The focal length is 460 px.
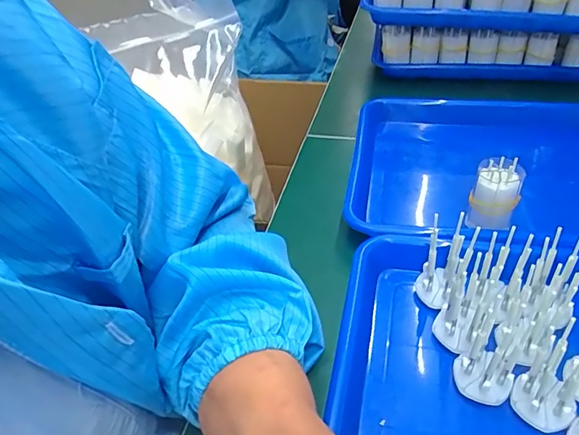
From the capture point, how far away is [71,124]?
0.22 m

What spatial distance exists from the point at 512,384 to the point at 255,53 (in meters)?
1.06

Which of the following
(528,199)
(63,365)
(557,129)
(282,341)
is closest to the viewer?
(63,365)

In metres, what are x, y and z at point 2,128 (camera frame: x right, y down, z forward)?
(-0.104, -0.032, 0.183)

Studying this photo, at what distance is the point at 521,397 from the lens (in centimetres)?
27.4

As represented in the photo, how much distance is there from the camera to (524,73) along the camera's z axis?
620 millimetres

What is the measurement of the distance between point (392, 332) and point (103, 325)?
0.21m

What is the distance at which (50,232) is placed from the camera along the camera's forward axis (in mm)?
217

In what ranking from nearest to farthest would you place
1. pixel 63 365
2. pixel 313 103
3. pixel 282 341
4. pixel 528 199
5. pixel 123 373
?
pixel 63 365, pixel 123 373, pixel 282 341, pixel 528 199, pixel 313 103

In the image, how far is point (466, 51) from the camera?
63.2 centimetres

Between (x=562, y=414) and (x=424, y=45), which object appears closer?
(x=562, y=414)

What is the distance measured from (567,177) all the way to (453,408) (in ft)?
1.33

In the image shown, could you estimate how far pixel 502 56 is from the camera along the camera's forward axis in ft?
2.10

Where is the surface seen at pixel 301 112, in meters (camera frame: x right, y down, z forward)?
(0.025, -0.182, 0.804)

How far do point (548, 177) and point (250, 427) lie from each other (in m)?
0.53

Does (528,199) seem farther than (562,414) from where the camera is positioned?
Yes

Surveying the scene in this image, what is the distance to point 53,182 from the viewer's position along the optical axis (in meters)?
0.20

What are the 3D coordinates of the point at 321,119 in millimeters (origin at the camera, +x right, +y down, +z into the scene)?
(58, -165, 779)

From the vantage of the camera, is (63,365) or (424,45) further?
(424,45)

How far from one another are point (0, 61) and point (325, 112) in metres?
0.62

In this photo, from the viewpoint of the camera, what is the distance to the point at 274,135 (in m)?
0.85

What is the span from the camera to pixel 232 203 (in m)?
0.34

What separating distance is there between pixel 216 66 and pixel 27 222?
30.4 cm
